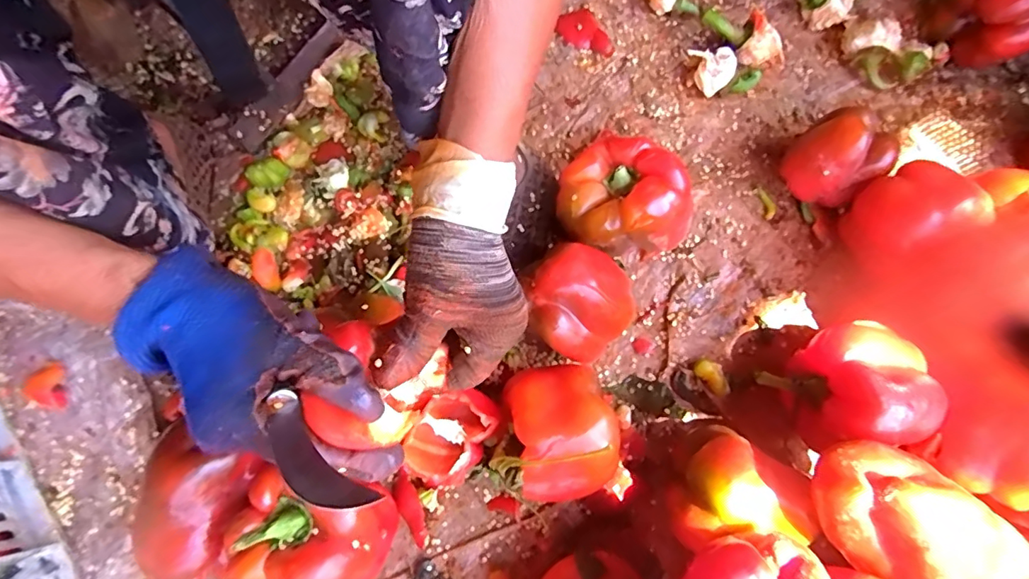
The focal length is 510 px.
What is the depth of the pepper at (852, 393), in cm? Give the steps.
Edge pixels: (757, 382), (939, 383)
Actual span ≈ 14.4 cm
Apparent span = √((939 − 757)² + (383 − 382)²) = 182 px
Depth = focal length × actual span / apparent span = 510 × 14.4 / 182 = 40.4 cm
